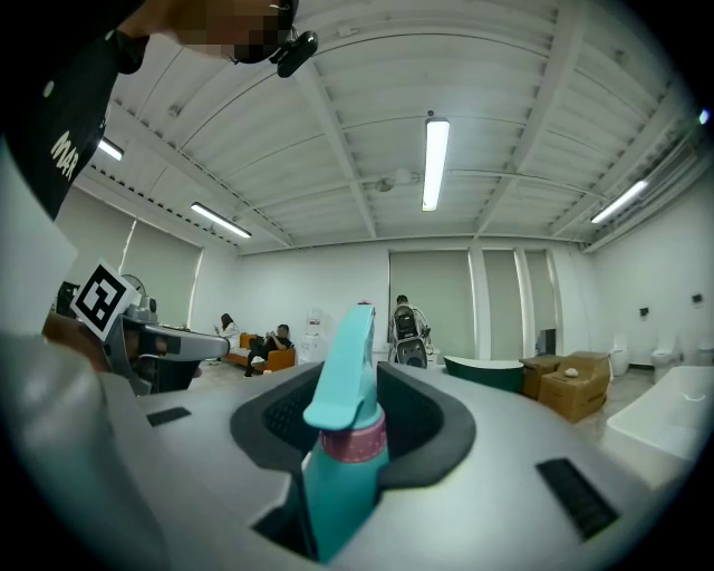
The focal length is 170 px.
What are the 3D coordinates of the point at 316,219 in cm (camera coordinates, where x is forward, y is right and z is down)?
(292.0, -76.1, -115.0)

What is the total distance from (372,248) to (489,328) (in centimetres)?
260.0

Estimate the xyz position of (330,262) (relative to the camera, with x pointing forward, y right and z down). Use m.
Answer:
(3.465, -0.568, -0.406)

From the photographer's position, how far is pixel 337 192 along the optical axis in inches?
87.49

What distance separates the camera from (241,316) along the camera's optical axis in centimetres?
372.7

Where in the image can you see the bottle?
[344, 436]

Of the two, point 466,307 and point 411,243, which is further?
point 411,243

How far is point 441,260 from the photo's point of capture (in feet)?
9.78

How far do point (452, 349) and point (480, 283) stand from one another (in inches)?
49.09

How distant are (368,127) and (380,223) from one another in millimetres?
1795

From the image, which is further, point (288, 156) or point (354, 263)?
point (354, 263)

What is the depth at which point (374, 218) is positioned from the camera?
2.82 metres

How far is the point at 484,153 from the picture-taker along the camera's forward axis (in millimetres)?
1307

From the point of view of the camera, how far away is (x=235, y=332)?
3134 mm

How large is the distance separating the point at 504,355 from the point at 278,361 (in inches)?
156.48

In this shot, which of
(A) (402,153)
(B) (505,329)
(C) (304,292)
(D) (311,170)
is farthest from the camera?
(C) (304,292)

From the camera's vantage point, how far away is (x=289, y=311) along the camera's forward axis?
341.0 centimetres

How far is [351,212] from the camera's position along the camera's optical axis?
269.8 centimetres
